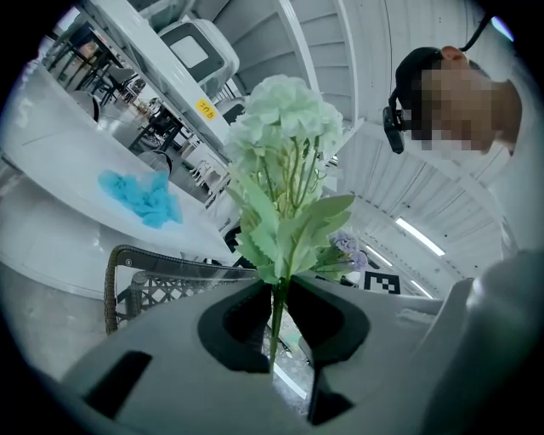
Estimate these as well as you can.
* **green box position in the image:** can't see any green box
